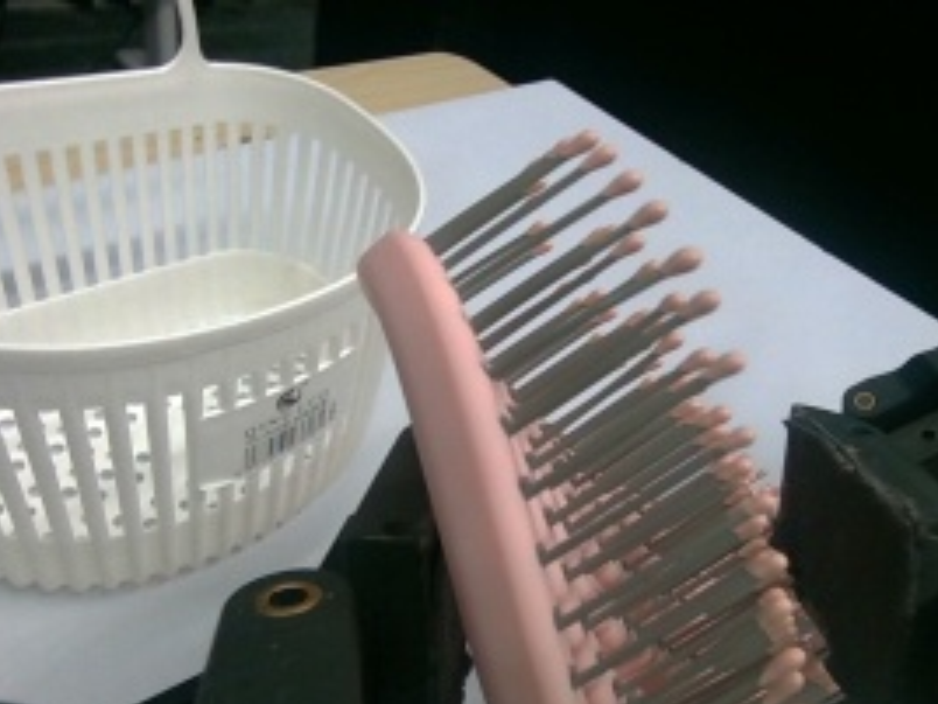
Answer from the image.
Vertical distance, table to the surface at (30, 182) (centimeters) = 7
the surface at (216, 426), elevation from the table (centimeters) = 7
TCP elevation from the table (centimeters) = 14
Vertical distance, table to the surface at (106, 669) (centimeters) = 0
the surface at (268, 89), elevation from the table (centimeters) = 10
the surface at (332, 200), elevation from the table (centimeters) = 7
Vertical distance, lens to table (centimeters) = 22
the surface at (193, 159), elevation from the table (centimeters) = 7
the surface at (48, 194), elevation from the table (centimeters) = 7
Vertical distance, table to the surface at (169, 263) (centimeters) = 3
